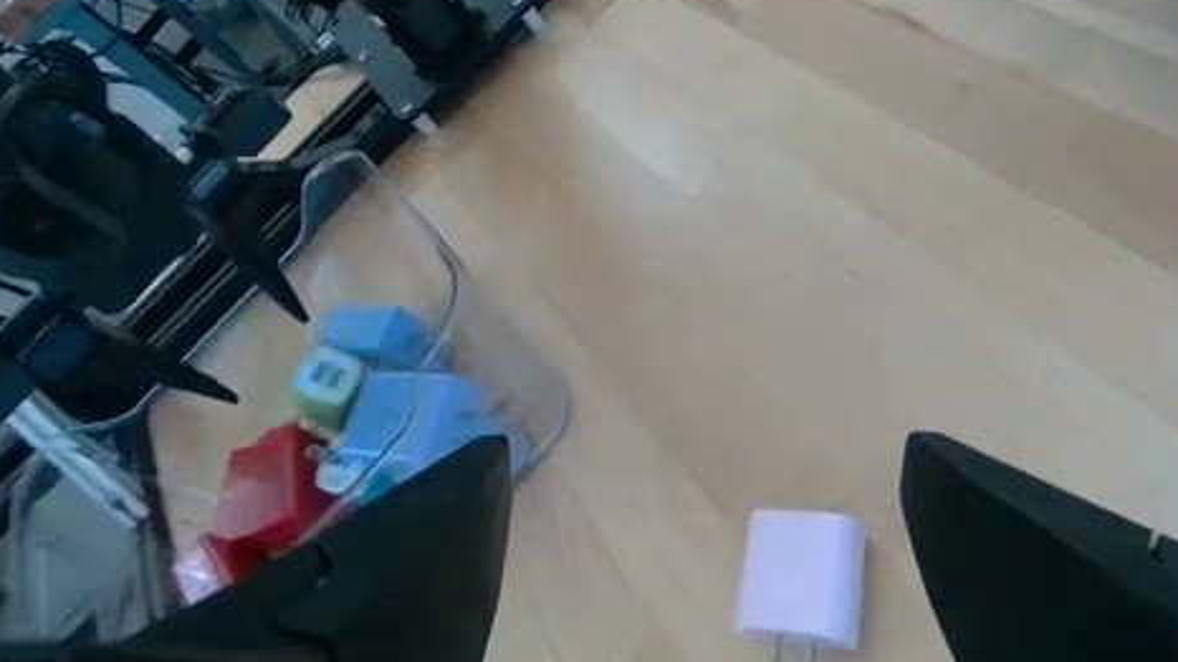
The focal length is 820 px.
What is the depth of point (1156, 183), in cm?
32.2
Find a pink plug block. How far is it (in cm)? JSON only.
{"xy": [807, 547], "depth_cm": 29.6}
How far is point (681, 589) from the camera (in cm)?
33.8
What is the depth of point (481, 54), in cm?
58.1
